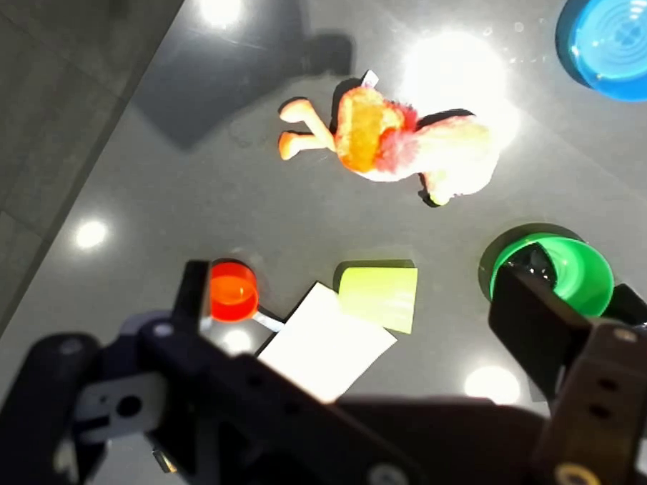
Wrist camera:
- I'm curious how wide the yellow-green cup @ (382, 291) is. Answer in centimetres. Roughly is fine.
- roughly 8 centimetres
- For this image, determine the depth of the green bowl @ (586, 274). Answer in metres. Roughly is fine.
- It's about 0.58 metres away.
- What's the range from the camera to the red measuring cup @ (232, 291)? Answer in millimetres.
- 685 millimetres, roughly.
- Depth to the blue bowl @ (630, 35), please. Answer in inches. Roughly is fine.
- About 20 inches from the camera.
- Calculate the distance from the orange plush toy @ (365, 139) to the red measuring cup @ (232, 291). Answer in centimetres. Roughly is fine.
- Around 27 centimetres, point to point.
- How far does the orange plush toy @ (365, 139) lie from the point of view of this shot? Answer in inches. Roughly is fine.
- 21 inches.
